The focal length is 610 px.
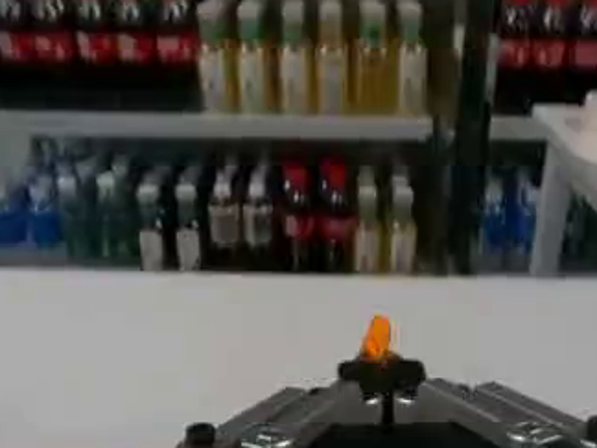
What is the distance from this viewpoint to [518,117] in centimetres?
110.9

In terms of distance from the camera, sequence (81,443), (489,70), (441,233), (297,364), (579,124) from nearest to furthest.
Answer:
(81,443), (297,364), (579,124), (489,70), (441,233)

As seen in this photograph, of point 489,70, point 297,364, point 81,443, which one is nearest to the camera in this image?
point 81,443

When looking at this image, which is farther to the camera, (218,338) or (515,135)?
(515,135)

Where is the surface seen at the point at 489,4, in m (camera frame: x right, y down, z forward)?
(0.303, -0.347, 0.947)

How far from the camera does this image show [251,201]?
47.55 inches

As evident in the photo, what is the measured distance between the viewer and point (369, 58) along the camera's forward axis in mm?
1114

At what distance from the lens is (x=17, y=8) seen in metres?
1.139

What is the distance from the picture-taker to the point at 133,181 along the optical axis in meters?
1.295

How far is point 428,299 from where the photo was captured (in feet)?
1.399

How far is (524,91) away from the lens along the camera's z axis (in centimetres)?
111.4

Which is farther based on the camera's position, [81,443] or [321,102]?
[321,102]

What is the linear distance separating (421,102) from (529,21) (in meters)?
0.244

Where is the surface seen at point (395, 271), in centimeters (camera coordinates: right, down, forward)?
(19.9, 9.7, 122.7)

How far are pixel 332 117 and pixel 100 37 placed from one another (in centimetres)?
43.4

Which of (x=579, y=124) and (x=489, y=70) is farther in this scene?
(x=489, y=70)

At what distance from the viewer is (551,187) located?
3.178 ft

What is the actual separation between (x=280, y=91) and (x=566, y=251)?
637 millimetres

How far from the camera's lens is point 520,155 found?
124.5cm

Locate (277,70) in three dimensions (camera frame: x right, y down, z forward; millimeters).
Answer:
(-36, -282, 1148)

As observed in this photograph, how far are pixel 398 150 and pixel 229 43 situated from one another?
42.2 cm

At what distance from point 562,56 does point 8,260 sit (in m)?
1.152

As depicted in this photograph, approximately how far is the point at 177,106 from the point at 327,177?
310mm
